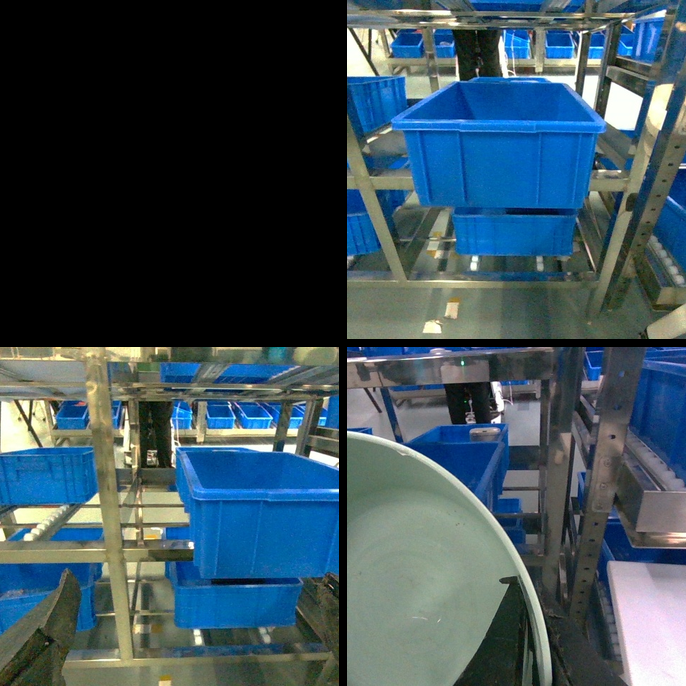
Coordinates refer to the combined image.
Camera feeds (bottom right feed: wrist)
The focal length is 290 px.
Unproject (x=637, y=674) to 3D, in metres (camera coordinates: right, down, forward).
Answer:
(0.171, 0.225, 0.410)

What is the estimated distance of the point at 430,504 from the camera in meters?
0.103

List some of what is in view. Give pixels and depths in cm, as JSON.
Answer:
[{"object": "pale green bowl", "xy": [373, 573], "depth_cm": 11.3}]

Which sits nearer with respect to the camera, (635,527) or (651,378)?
(635,527)

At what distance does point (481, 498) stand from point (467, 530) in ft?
1.524

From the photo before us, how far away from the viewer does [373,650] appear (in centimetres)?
11.3

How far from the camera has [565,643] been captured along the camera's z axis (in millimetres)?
69

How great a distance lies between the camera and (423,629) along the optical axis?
0.111 meters

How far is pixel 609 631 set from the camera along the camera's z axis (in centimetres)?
90.1

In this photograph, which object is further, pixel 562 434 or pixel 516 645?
pixel 562 434

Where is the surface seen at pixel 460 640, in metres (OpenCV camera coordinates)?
(-0.021, 0.047, 0.107)

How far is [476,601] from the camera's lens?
106 mm

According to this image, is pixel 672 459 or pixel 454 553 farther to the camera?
pixel 672 459

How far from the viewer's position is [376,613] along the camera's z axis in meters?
0.113

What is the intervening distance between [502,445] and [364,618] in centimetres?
81.0

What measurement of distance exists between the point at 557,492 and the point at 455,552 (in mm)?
480

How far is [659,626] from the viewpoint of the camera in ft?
1.540

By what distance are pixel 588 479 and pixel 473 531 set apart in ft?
1.694
